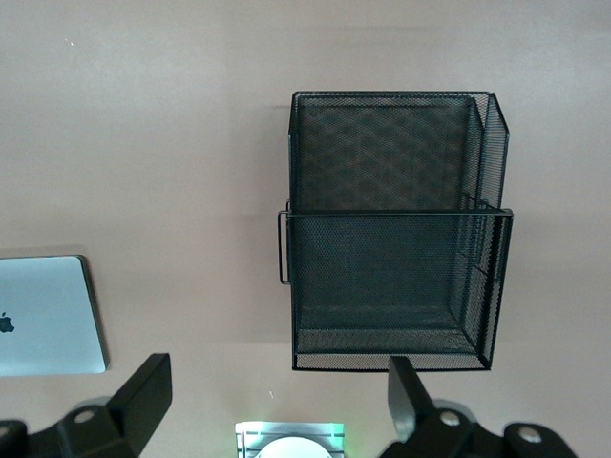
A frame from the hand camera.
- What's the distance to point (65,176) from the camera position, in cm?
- 55.1 cm
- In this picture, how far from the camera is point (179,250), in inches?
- 22.8 in
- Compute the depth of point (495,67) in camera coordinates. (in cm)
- 50.0 cm
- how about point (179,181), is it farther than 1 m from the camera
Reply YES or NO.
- NO
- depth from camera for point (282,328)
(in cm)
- 61.3 cm
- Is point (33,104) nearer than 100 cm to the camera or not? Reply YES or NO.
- YES
